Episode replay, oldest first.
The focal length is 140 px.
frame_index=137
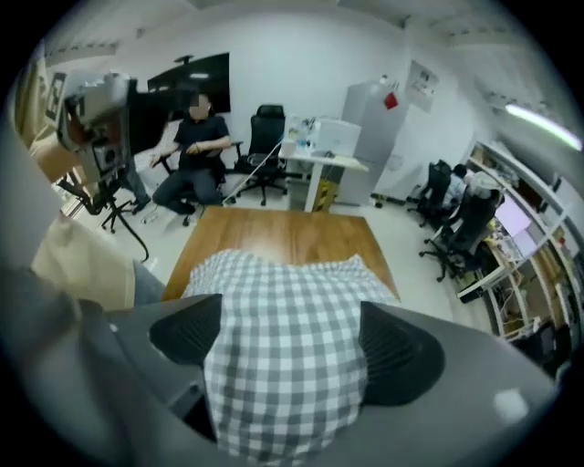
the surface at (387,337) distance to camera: 2.1 in
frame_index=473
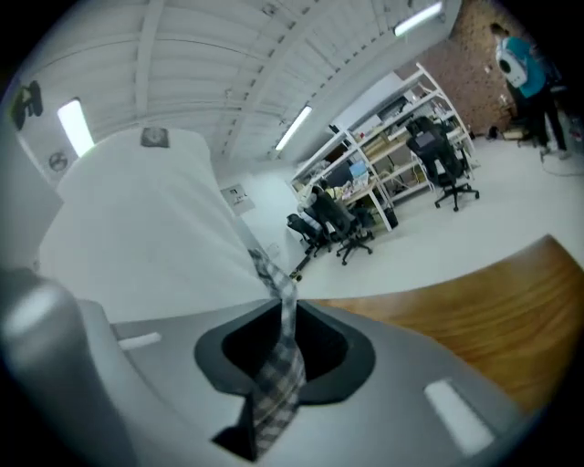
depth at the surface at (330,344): 2.5 in
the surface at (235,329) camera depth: 2.4 in
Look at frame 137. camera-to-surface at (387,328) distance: 2.1 in
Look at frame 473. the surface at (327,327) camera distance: 2.6 in
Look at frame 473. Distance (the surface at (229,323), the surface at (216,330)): 0.3 in
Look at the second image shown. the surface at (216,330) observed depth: 2.4 in
